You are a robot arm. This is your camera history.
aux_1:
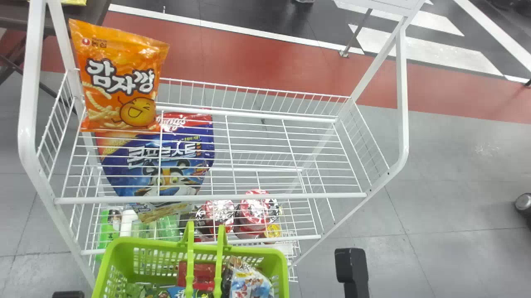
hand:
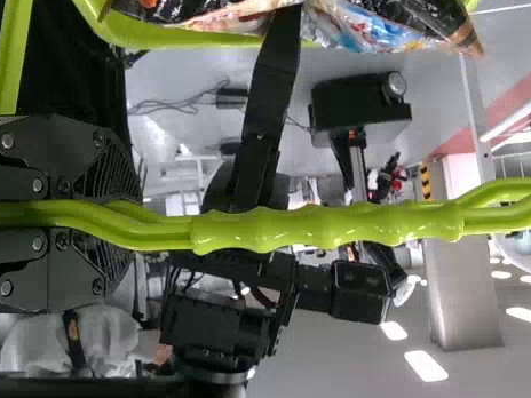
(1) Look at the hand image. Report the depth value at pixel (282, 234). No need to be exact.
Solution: 15 centimetres.
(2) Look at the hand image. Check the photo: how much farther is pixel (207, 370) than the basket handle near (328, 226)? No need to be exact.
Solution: 21 centimetres.
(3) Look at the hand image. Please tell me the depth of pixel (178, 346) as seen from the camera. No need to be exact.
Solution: 36 centimetres.
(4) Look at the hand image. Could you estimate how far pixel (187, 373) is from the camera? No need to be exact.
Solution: 37 centimetres.
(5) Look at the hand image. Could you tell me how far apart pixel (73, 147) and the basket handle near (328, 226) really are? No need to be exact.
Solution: 9 centimetres.
